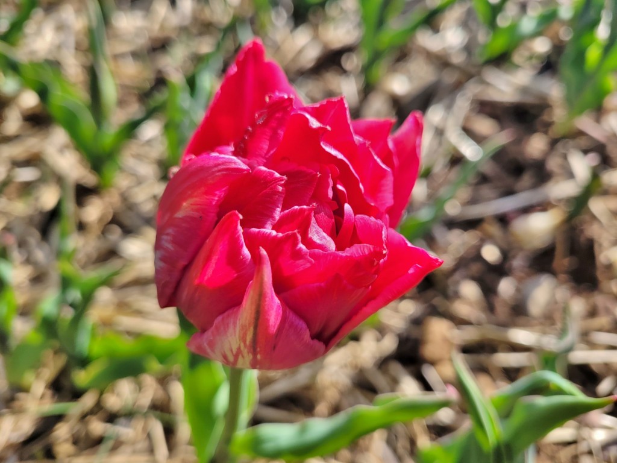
open gripper how much for the crimson bloom at (x=285, y=220)?

6.9 cm

Measure the width of the small stone at (x=538, y=294) from the image.

1.9 cm

quick check: the green leaf at (x=127, y=357) or the crimson bloom at (x=285, y=220) closer to cam?

the crimson bloom

how far away is the pink petal at (x=190, y=216) from the camera in this shot

21.5 cm

